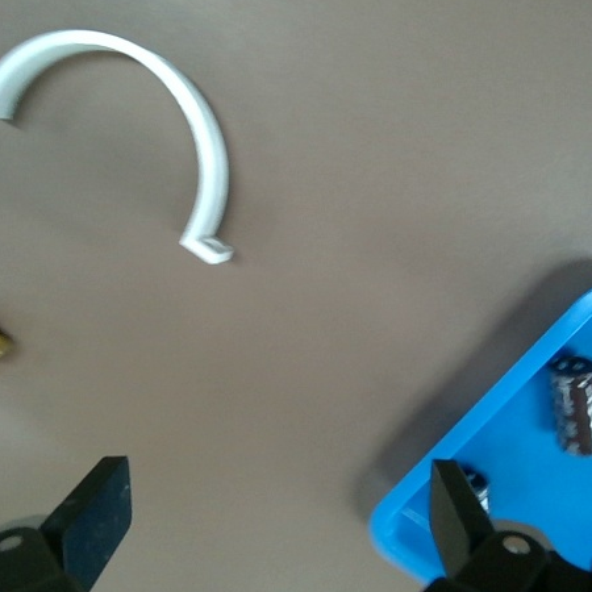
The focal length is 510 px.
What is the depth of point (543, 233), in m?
0.326
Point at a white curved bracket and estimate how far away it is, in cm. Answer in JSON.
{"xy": [25, 61], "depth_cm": 30.7}
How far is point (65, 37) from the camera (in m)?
0.300
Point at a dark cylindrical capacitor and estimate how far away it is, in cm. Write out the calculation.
Pixel: (575, 386)
Edge pixels: (572, 357), (583, 454)
Span in pixels = √((583 − 572)² + (454 − 357)²) = 98 px
Physical span ≈ 6.4 cm
Distance from the camera = focal length × physical span ÷ span in pixels = 510 × 6.4 ÷ 98 = 33.3 cm
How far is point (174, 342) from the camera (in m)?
0.378
